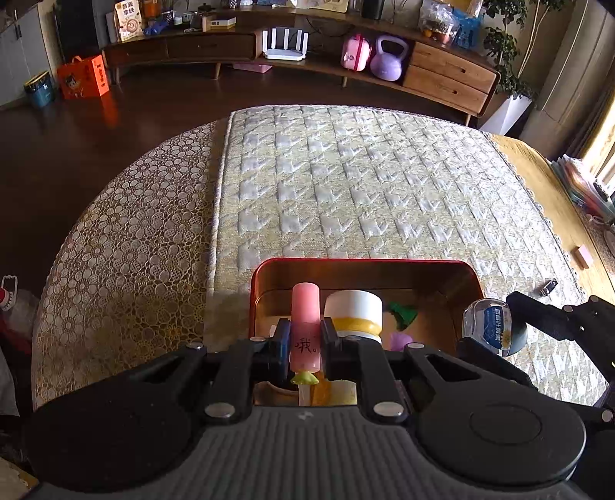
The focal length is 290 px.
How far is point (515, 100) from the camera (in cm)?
112.0
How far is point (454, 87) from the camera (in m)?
1.218
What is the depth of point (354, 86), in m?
1.527
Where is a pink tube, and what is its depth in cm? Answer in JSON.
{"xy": [306, 294], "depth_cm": 15.0}
